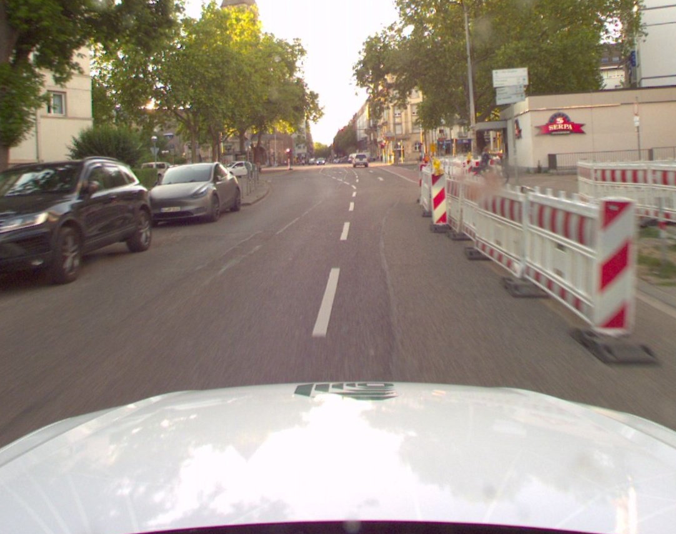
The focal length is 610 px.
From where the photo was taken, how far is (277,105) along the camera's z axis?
3003 inches

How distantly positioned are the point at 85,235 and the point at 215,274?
2089 mm

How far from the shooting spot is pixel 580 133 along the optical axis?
33052mm

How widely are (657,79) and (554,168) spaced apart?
72.1 feet

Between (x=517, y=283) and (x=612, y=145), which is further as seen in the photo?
(x=612, y=145)

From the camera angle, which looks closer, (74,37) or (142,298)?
(142,298)

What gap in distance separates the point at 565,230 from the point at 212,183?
476 inches

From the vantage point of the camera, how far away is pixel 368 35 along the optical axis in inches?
2040

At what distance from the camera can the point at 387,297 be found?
6.84 metres

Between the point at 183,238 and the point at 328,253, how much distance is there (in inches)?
181

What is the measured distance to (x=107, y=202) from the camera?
9.42 metres

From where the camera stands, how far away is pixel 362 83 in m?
50.6

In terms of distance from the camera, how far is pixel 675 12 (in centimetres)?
4523

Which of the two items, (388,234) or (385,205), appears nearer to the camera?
(388,234)

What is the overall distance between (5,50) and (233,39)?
57585mm

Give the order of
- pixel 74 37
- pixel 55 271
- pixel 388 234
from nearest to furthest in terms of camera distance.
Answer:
pixel 55 271 < pixel 388 234 < pixel 74 37

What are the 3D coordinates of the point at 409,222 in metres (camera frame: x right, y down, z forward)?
(1.68, -1.07, 14.28)

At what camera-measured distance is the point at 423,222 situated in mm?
14250

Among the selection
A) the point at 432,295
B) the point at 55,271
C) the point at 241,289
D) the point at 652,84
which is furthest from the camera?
the point at 652,84

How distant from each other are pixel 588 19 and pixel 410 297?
41667 millimetres

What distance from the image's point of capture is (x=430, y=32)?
4531 cm

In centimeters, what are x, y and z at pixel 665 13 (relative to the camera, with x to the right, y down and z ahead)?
(2605, -1975, 4550)

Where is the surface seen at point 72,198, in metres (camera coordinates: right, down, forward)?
(-3.83, -0.98, 8.66)
